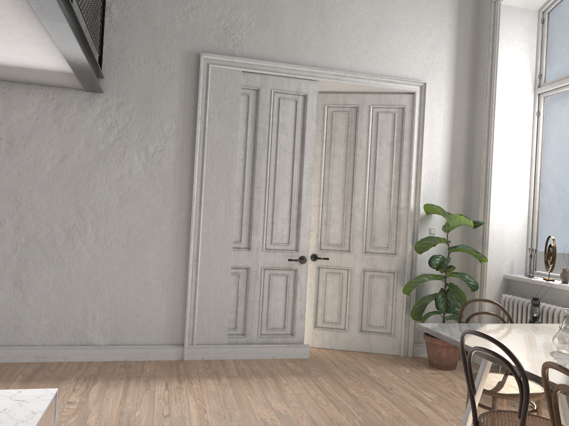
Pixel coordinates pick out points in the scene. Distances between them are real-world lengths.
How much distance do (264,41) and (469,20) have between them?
2328mm

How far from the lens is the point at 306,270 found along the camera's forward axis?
5.00 meters

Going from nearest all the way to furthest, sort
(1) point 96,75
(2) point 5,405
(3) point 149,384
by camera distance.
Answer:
(2) point 5,405 → (3) point 149,384 → (1) point 96,75

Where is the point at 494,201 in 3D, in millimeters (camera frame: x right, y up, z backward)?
(2158, 167, -5069)

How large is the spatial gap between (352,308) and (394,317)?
455 mm

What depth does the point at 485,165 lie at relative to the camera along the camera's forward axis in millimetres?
5139

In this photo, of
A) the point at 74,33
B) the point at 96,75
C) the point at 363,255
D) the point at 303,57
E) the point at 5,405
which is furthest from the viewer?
the point at 363,255

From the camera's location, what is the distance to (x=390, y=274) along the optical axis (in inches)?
208

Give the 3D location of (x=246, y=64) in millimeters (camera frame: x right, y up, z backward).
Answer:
(-366, 1499, -4814)

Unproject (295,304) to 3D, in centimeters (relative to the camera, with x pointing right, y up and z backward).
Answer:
(12, -89, -498)

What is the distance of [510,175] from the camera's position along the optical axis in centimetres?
511

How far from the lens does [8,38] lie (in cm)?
321

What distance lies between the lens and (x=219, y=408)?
3.53 meters

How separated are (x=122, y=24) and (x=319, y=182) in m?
2.50

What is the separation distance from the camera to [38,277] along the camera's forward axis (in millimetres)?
4393

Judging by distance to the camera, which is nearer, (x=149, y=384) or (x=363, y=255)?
(x=149, y=384)

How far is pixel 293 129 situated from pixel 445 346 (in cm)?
261

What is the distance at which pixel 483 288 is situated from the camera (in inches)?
200

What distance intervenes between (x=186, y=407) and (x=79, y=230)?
76.8 inches

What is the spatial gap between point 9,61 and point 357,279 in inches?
149

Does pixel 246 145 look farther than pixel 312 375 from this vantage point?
Yes

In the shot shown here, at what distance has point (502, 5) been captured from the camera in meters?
5.08

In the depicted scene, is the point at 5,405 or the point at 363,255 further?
the point at 363,255
